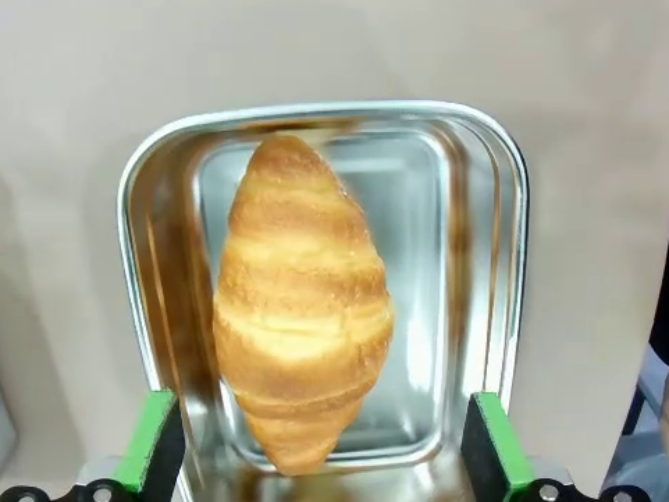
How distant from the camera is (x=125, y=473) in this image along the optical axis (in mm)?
98

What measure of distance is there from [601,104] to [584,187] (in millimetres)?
38

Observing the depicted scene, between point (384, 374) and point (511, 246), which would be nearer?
point (511, 246)

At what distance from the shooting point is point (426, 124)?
180 millimetres

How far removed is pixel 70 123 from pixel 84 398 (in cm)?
13.6

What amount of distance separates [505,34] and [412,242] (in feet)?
0.315

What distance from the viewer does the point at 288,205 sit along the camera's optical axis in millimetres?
166

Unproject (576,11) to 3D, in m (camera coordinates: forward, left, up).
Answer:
(0.183, -0.104, 0.103)

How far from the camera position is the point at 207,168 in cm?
19.6

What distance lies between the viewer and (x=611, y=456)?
25.9 centimetres

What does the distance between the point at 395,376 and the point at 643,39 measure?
0.645ft

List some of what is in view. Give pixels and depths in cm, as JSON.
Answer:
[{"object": "golden croissant", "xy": [301, 316], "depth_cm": 16.4}, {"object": "open steel container", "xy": [491, 170], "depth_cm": 16.3}]

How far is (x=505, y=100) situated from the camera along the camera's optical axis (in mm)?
194

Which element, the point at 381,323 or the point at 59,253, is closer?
the point at 381,323

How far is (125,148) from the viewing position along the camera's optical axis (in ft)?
0.630

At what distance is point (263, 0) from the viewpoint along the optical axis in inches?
7.00

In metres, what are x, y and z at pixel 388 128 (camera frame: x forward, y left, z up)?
(0.190, -0.021, 0.047)
